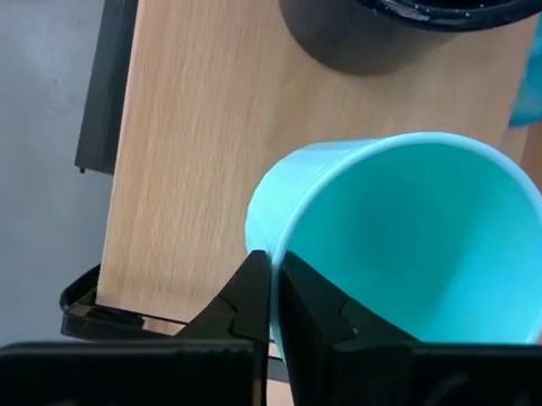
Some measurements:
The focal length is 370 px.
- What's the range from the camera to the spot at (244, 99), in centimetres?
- The distance from the camera to the spot at (244, 99) is 18.8 cm.
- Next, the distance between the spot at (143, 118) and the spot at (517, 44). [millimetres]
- The vector from the spot at (143, 118) to the spot at (517, 44) has a length of 191 mm.
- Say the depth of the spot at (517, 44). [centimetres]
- In this image, the depth of the spot at (517, 44) is roughly 19.0 cm.
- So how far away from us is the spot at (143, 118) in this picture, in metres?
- The spot at (143, 118) lies at roughly 0.185 m from the camera.
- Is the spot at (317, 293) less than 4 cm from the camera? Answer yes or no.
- no
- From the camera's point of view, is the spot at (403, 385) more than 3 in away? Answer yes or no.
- no
